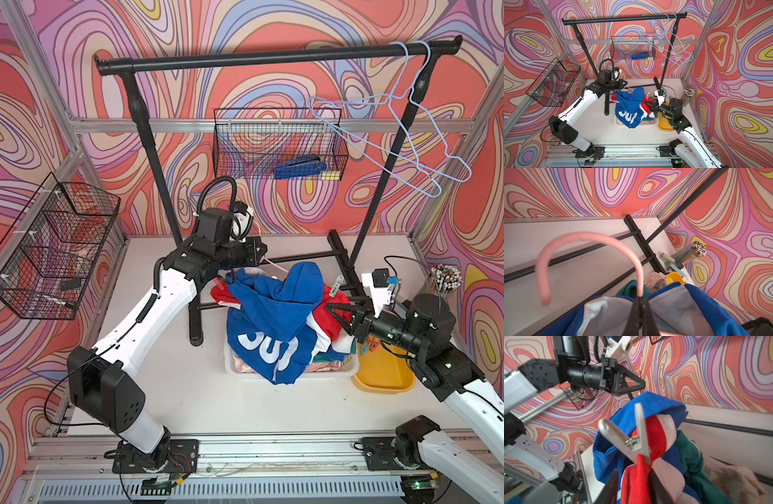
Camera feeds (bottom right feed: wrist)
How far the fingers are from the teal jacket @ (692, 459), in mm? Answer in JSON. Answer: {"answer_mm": 213}
